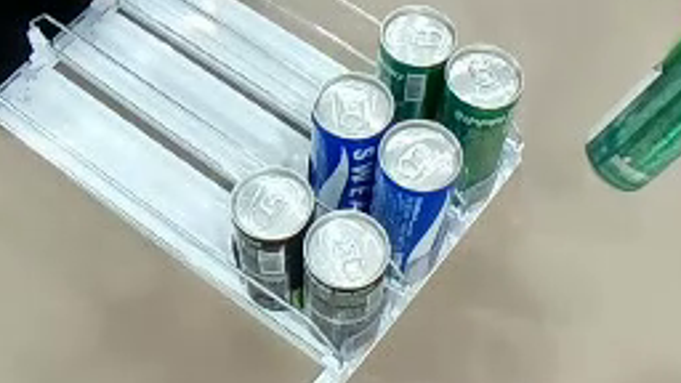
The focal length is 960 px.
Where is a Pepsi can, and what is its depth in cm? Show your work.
Location: (421, 150)
Edge pixels: (375, 197), (452, 206)
Apparent span = √((452 − 375)² + (206 − 197)²) = 78 px
Real span ≈ 4.9 cm
Depth = focal length × real span / apparent span = 960 × 4.9 / 78 = 60.3 cm
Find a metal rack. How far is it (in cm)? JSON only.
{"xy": [179, 89], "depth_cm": 76.0}
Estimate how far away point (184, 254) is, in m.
0.694
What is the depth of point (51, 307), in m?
0.679
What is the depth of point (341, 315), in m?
0.602
